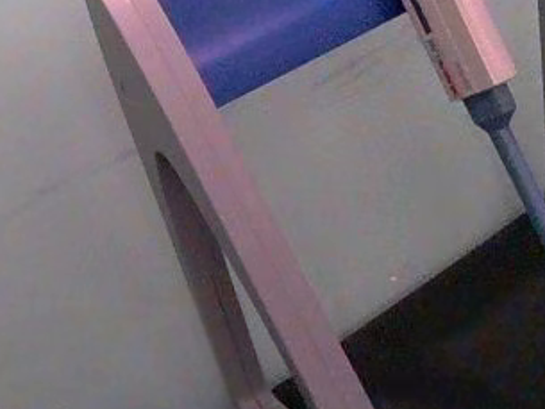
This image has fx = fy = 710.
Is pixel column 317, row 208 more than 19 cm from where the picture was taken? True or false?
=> True
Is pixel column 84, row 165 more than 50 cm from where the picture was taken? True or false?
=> False
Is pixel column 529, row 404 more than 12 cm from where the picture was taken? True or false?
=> True
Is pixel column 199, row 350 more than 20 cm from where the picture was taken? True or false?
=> True
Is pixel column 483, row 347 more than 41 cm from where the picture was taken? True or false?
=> False
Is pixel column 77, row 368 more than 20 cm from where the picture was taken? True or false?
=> True
